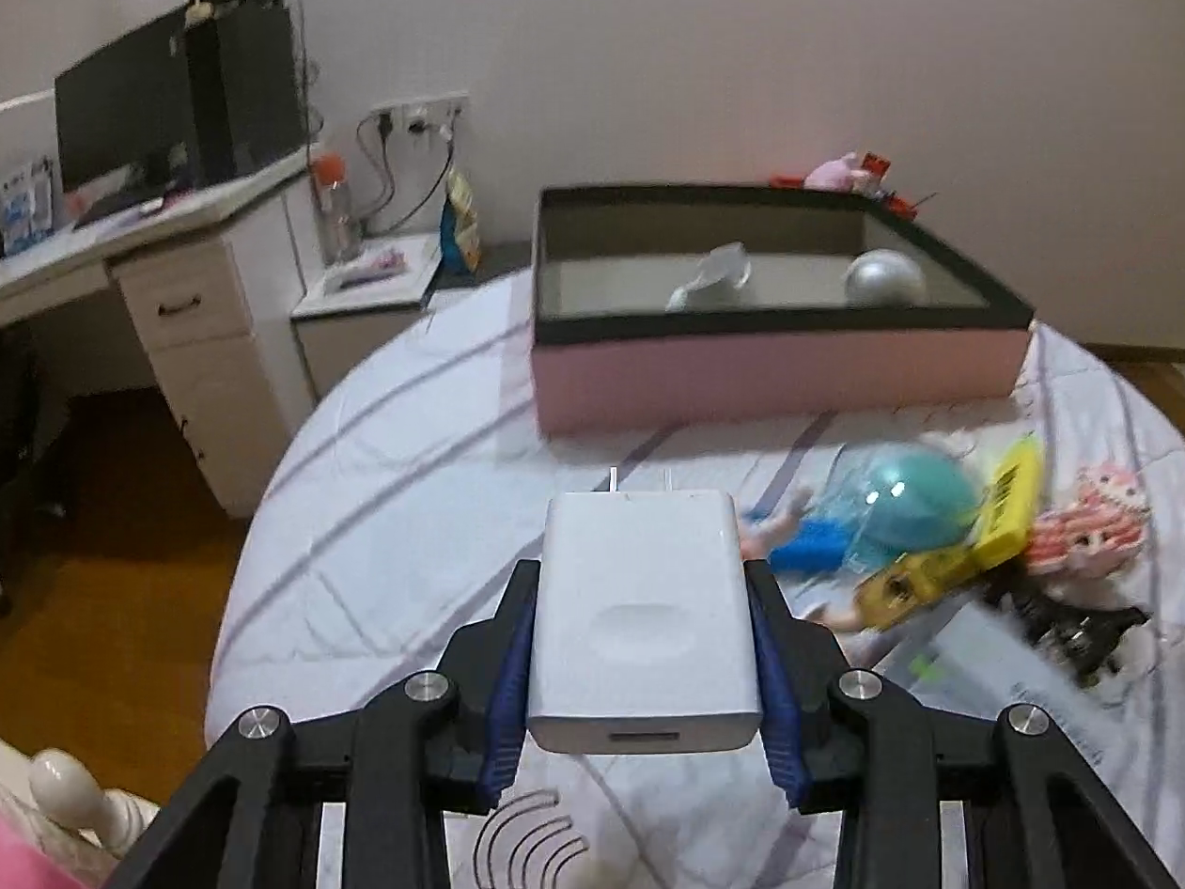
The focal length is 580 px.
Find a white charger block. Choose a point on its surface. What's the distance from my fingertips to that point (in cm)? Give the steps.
Where the fingertips would meet: at (635, 577), depth ≈ 13.1 cm
White charger block: at (642, 649), depth ≈ 9.0 cm
Forward = object depth − fingertip depth = 9.0 − 13.1 = -4.1 cm
Right of the fingertips ≈ 0.1 cm
Down from the fingertips ≈ 0.2 cm
Straight-line distance = √(forward² + right² + down²) = √((-4.1)² + 0.1² + 0.2²) = 4.1 cm
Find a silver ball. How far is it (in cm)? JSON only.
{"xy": [882, 275], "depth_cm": 27.6}
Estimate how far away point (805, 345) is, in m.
0.26
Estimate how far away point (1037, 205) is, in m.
1.44
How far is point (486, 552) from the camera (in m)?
0.21
